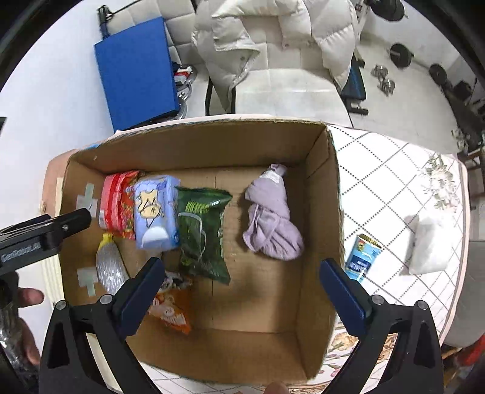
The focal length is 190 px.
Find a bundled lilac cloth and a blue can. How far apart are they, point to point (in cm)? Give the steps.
Bundled lilac cloth: at (269, 224), depth ≈ 19.6 cm
Blue can: at (362, 258), depth ≈ 21.4 cm
Gap in the image plane ≈ 15.0 cm
Depth gap = 21.4 − 19.6 = 1.8 cm
Total distance = √(gap in the image plane² + depth gap²) = √(15.0² + 1.8²) = 15.1 cm
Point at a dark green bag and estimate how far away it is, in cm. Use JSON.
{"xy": [201, 230], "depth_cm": 19.6}
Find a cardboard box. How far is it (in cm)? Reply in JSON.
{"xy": [321, 194], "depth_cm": 17.2}
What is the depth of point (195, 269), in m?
0.22
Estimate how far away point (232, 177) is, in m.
0.25
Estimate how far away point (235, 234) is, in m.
0.24
